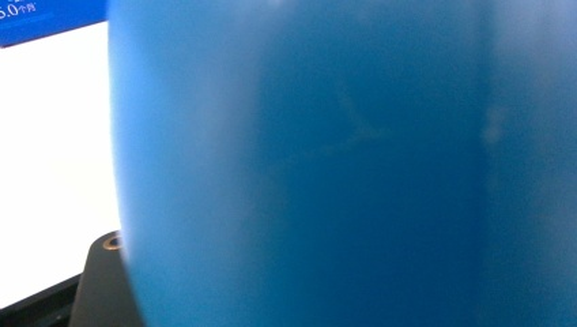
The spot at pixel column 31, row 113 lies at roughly 24 cm from the camera.
